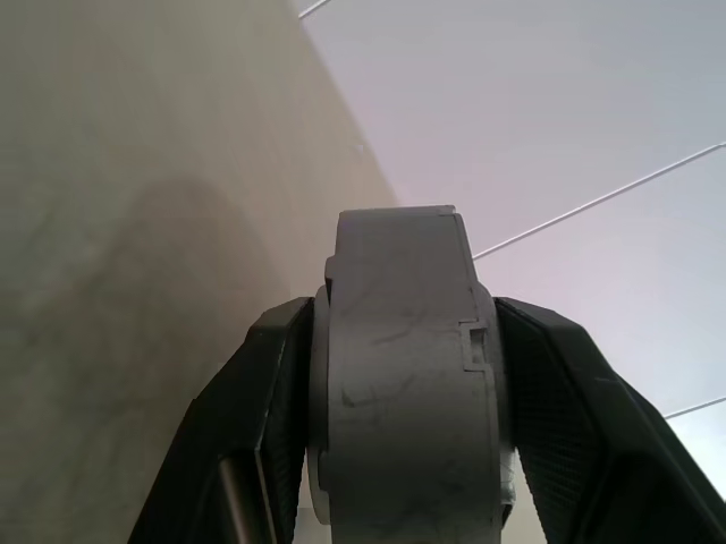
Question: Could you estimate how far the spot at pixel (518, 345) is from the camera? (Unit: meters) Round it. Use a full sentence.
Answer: The distance between the camera and the spot at pixel (518, 345) comes out to 0.08 meters.

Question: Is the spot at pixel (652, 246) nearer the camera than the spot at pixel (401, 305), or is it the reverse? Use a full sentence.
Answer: Between the spot at pixel (652, 246) and the spot at pixel (401, 305), the one more in the foreground is the spot at pixel (401, 305).

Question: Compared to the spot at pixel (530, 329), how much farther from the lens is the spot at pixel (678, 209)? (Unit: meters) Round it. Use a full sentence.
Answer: The distance from the camera to the spot at pixel (678, 209) exceeds that to the spot at pixel (530, 329) by 0.46 meters.

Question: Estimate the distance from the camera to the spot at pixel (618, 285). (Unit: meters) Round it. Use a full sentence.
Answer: The z-distance from the camera to the spot at pixel (618, 285) is 0.58 meters.

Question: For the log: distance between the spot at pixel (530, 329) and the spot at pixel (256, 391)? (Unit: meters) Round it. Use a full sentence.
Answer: A straight line from the spot at pixel (530, 329) to the spot at pixel (256, 391) would be 0.05 meters long.

